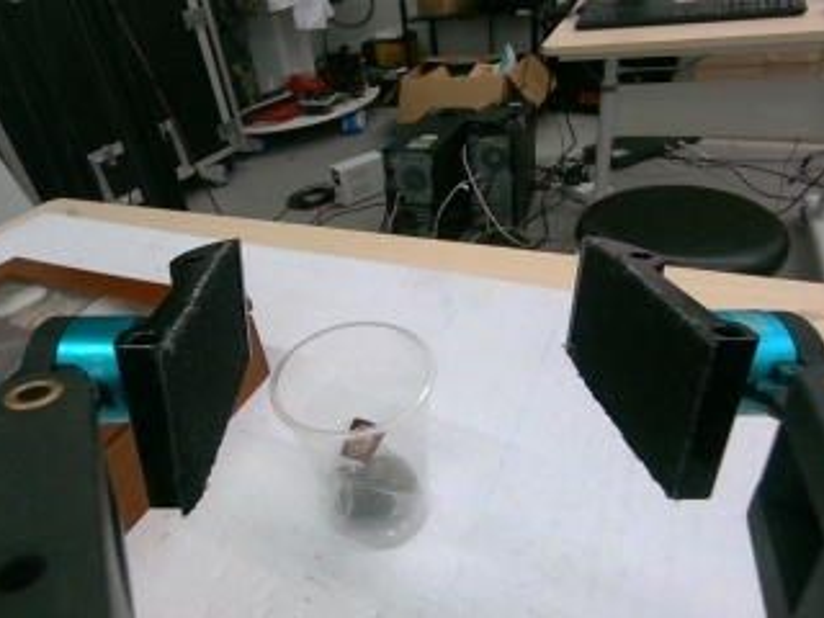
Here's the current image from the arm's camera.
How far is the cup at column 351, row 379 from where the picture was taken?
273 millimetres
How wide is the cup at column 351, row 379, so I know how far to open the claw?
56 millimetres
